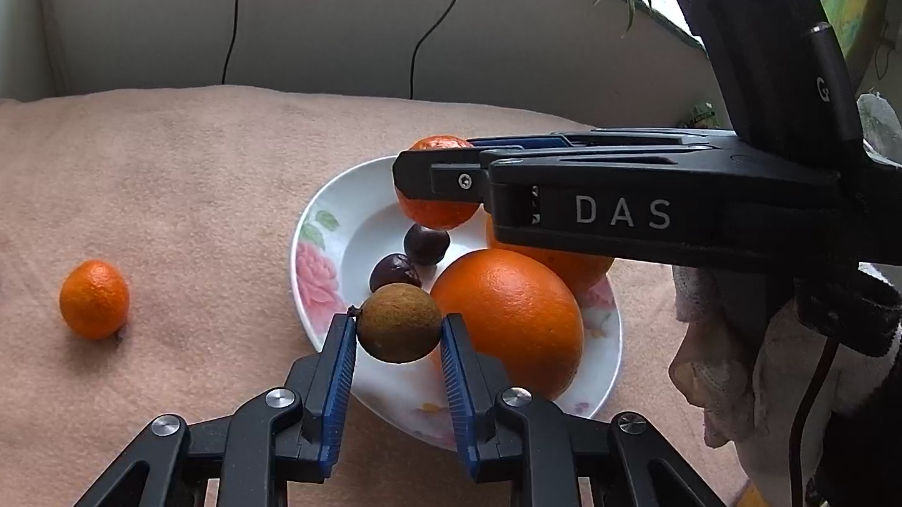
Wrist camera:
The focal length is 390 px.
(1) In a depth visualization where nearer surfaces are drawn brighter, which would appear darker, the dark plum-like fruit near x=424, y=243 or the small round brown fruit near x=400, y=317?
Solution: The dark plum-like fruit.
(2) If a function returns true when its first argument is farther from the camera, does `check(the dark plum-like fruit near x=424, y=243, the small round brown fruit near x=400, y=317)` return true?
Solution: Yes.
(3) To move the peach-coloured towel near x=185, y=187 toward the middle of the image, do I slide it left or right?
Solution: Right.
